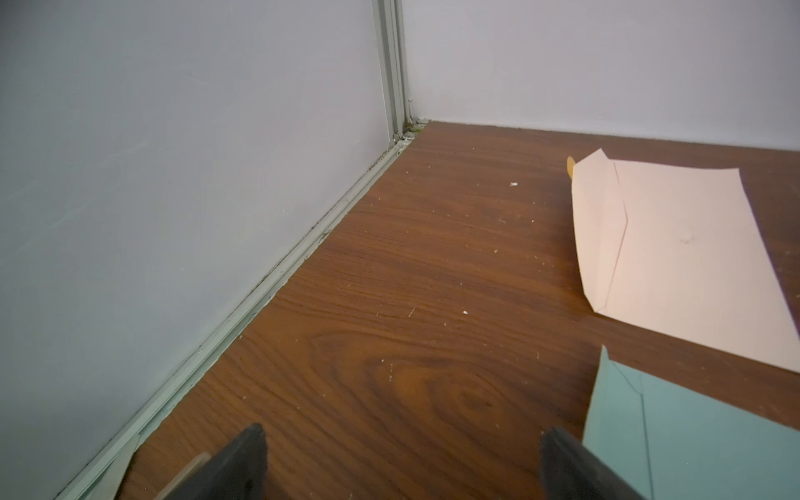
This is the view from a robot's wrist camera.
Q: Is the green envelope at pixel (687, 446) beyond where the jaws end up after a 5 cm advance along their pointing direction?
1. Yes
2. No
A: 2. No
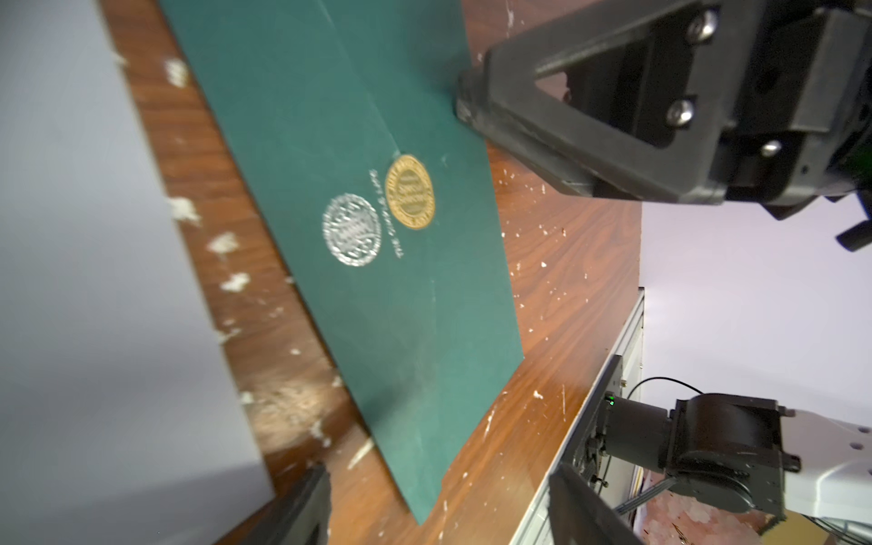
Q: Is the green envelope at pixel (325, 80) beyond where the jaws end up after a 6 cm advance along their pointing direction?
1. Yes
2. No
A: 2. No
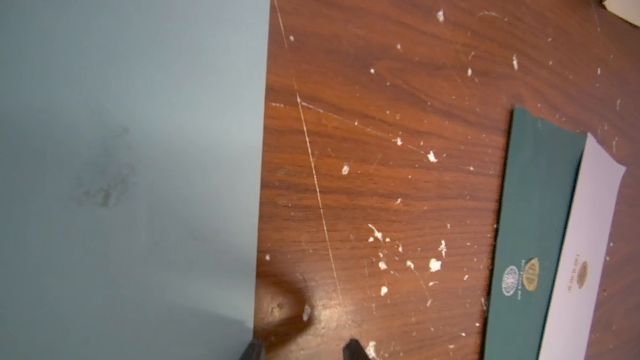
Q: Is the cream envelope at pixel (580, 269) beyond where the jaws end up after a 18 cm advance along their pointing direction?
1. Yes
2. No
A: 2. No
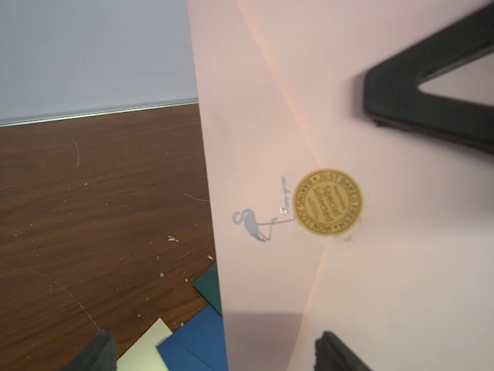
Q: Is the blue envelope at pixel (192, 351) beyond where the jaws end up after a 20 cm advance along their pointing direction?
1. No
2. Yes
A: 1. No
